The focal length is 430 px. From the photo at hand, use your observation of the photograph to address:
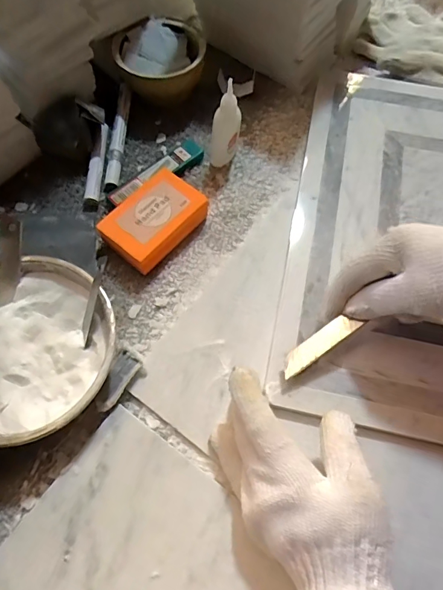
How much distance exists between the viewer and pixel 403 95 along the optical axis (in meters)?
0.49

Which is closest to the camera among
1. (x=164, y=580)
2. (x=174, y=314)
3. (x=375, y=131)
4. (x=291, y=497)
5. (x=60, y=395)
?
(x=291, y=497)

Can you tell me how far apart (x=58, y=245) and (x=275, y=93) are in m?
0.32

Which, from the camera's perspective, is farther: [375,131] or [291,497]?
[375,131]

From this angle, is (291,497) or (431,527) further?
(431,527)

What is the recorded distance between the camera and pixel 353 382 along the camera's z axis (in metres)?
0.36

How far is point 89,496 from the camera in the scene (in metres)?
0.33

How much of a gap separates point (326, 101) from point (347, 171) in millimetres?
108

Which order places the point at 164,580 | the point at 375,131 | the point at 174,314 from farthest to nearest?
the point at 375,131, the point at 174,314, the point at 164,580

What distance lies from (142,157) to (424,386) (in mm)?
362

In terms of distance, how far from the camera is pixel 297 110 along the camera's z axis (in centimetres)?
51.5

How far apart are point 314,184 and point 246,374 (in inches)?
9.06

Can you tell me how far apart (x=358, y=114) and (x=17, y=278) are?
39.2 centimetres

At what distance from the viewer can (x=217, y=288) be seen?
406 mm

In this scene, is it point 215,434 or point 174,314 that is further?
point 174,314

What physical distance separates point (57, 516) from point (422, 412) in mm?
292

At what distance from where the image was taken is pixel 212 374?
14.46 inches

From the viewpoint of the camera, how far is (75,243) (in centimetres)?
40.8

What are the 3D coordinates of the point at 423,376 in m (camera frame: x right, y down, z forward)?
(0.167, 0.067, 0.360)

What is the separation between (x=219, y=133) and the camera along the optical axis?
43.5cm

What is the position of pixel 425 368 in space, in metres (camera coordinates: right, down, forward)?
(0.170, 0.062, 0.362)

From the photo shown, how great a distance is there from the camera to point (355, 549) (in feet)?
0.83

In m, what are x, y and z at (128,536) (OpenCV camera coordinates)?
(-0.067, 0.175, 0.316)
